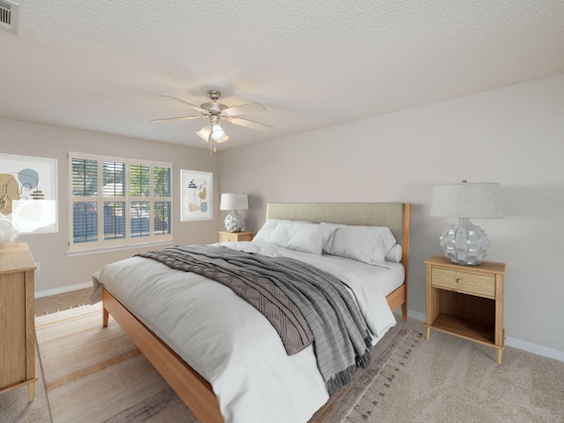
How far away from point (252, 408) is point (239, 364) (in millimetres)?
171

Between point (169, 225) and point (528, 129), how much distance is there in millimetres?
4894

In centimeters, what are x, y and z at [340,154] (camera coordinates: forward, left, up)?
(369, -77, 77)

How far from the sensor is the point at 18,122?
3285 millimetres

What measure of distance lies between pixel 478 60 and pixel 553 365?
2.45 metres

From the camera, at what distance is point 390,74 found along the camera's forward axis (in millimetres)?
2264

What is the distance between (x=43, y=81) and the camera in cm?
225

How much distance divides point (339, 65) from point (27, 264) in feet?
8.23

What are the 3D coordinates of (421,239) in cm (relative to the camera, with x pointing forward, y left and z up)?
(305, -152, -31)

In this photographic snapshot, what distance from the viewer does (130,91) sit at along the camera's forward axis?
2480mm

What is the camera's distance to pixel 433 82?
7.98 feet

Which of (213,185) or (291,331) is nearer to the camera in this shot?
(291,331)

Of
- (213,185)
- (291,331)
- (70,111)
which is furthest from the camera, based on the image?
(213,185)

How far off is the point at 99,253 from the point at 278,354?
387 centimetres

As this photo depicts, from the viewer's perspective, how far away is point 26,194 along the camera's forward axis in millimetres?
3382

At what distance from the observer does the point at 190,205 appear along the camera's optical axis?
5127 mm

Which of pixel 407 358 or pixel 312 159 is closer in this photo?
pixel 407 358

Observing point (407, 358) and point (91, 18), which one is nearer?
point (91, 18)

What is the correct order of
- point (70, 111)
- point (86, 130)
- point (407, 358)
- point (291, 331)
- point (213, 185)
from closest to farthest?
1. point (291, 331)
2. point (407, 358)
3. point (70, 111)
4. point (86, 130)
5. point (213, 185)

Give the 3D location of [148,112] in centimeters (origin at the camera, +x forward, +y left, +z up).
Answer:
(307, 155, 114)

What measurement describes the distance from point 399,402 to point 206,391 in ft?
4.21

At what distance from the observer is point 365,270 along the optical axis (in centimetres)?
245

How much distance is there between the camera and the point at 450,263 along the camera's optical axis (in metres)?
2.51
